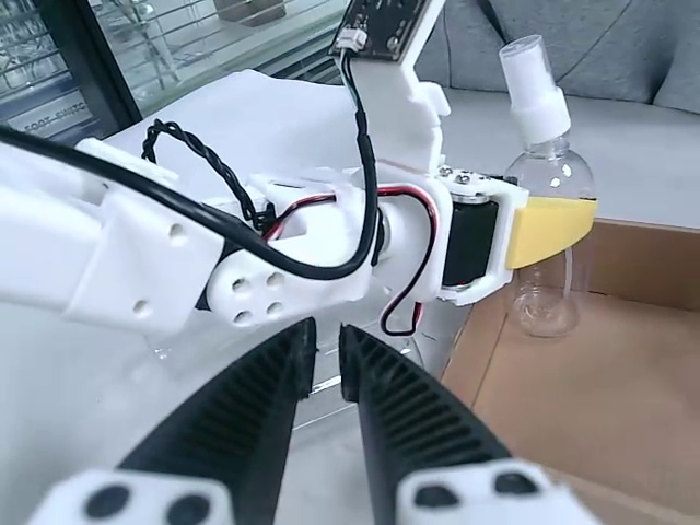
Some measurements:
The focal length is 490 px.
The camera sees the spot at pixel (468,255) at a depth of 18 cm.
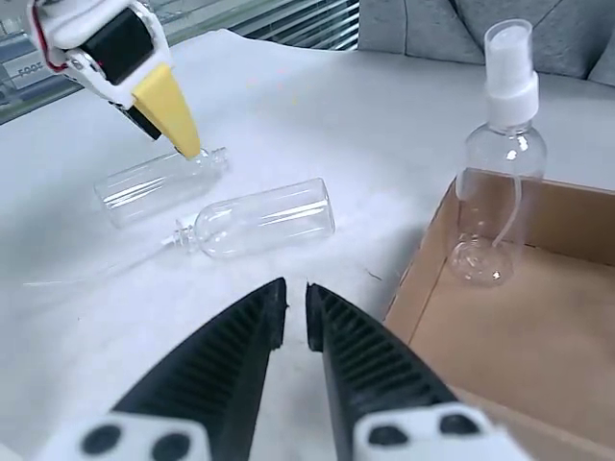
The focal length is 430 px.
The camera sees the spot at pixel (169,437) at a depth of 7 cm.
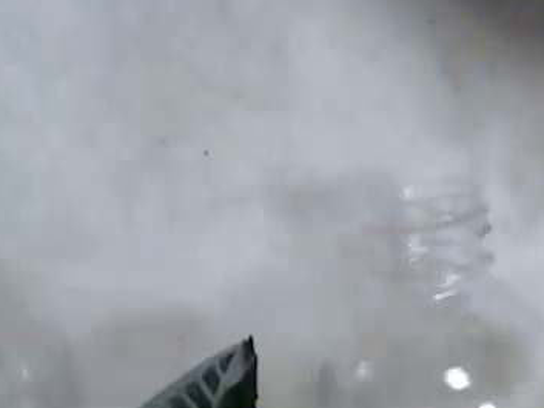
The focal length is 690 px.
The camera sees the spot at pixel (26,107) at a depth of 14 cm.
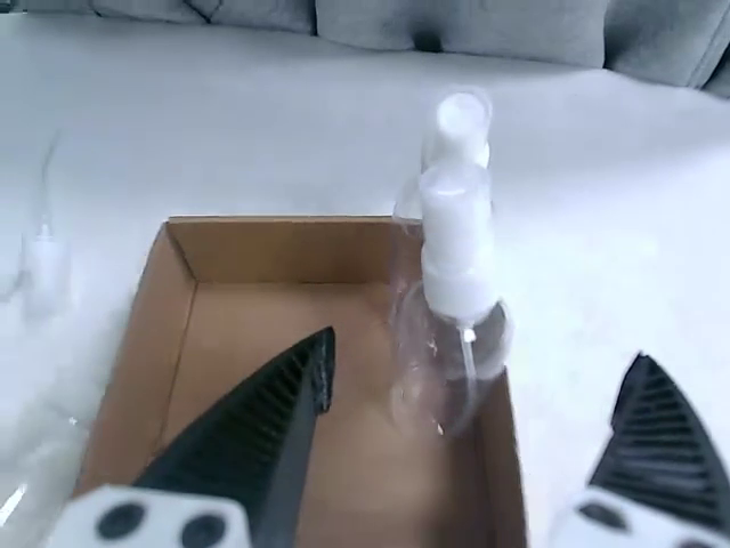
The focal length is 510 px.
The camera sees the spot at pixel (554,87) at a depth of 38 cm.
